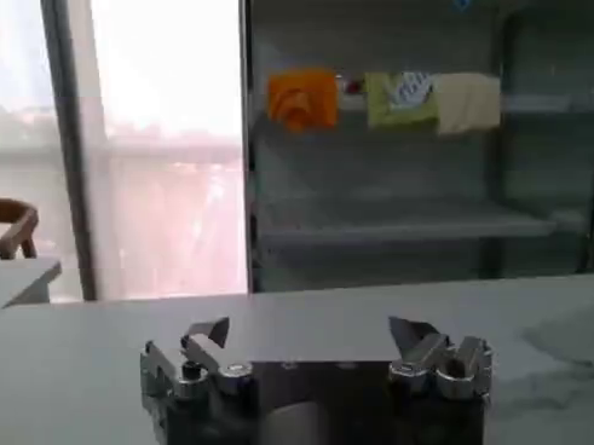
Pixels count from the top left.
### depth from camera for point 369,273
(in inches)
Depth: 60.8 in.

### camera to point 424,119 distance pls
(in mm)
The depth is 1058 mm.

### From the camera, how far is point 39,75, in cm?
145.8 cm, roughly.

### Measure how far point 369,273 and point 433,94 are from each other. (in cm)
That's roughly 72.6 cm.

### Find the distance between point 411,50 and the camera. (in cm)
142.5 cm.

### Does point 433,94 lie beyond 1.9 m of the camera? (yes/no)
no

